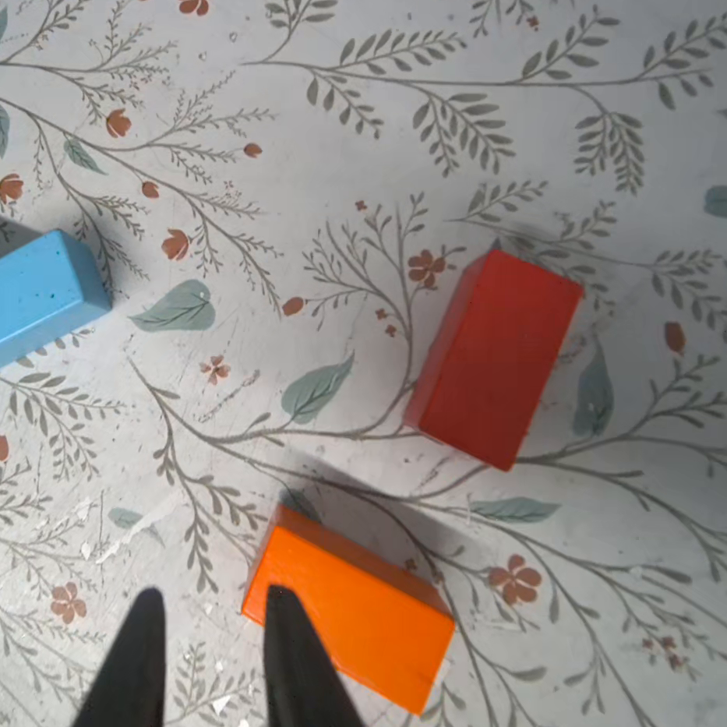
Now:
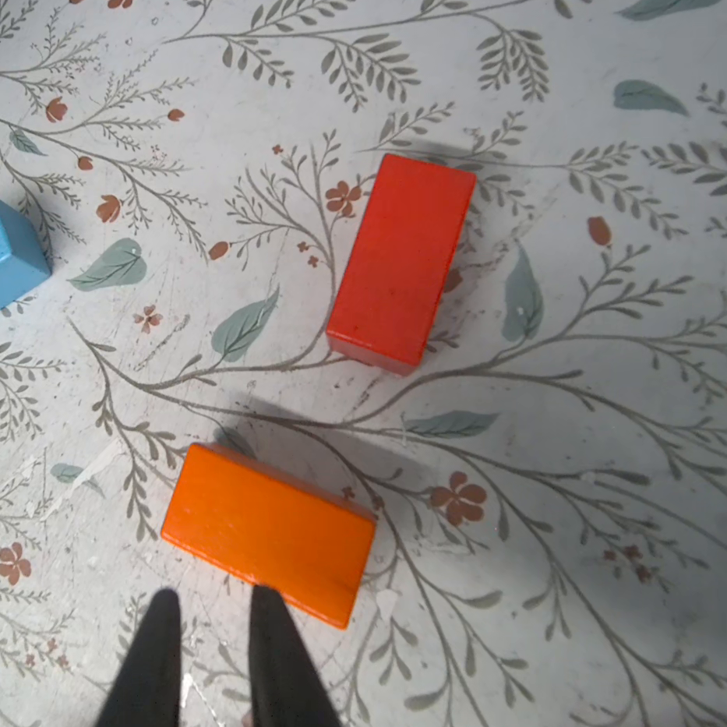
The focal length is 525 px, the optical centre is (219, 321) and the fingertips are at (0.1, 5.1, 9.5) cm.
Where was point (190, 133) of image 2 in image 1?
[268, 173]
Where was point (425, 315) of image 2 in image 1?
[520, 421]
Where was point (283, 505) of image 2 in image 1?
[368, 596]
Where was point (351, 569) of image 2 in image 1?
[430, 663]
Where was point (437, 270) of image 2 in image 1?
[537, 377]
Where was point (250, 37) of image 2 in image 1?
[338, 74]
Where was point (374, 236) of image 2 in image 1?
[473, 332]
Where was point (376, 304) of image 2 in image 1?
[472, 403]
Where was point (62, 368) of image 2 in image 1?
[122, 410]
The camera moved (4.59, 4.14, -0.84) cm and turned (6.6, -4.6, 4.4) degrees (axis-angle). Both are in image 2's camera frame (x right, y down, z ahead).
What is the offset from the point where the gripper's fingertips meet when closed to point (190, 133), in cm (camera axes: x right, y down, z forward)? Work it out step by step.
Same point in image 1: (268, 173)
Lens distortion: small
With the camera's turn undone = (268, 173) rotated by (-6.6, 4.6, -4.4) degrees = (300, 231)
Parallax in x = 300 - 190 = 110 px
Pixels from centre = 300 - 219 = 81 px
Depth = (focal length * move right - pixels from centre * move ahead) / parallax = (525 * 4.59 - 81 * (-0.84)) / 110 = (2409.75 - (-68.04)) / 110 = 2477.79 / 110 = 22.5 cm
Right of the camera ~ -1.2 cm
Down from the camera ~ -7.5 cm
Offset = (right, down, depth) - fingertips = (-1.2, -7.5, 22.5) - (0.1, 5.1, 9.5) = (-1.3, -12.6, 13.0) cm
Between the fingers? no
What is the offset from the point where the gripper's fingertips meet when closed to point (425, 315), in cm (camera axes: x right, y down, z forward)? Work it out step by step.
Same point in image 1: (520, 421)
Lens distortion: small
With the camera's turn undone = (520, 421) rotated by (-6.6, 4.6, -4.4) degrees = (598, 465)
Parallax in x = 598 - 425 = 173 px
Pixels from centre = 598 - 219 = 379 px
Depth = (focal length * move right - pixels from centre * move ahead) / parallax = (525 * 4.59 - 379 * (-0.84)) / 173 = (2409.75 - (-318.36)) / 173 = 2728.11 / 173 = 15.8 cm
Right of the camera = (x - centre x) * depth / focal length = (425 - 219) * 15.8 / 525 = 6.2 cm
Down from the camera = (y - centre y) * depth / focal length = (315 - 321) * 15.8 / 525 = -0.2 cm
Offset = (right, down, depth) - fingertips = (6.2, -0.2, 15.8) - (0.1, 5.1, 9.5) = (6.1, -5.3, 6.3) cm
Between the fingers? no
